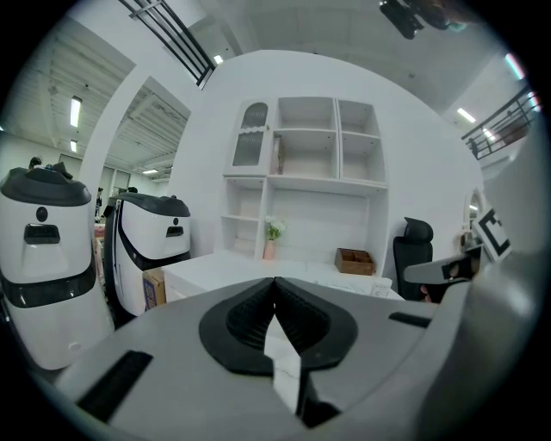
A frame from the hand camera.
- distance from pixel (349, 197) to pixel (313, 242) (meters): 0.400
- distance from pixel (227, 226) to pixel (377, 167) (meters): 1.042
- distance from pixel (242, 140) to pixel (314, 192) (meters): 0.598
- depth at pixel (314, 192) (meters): 0.878
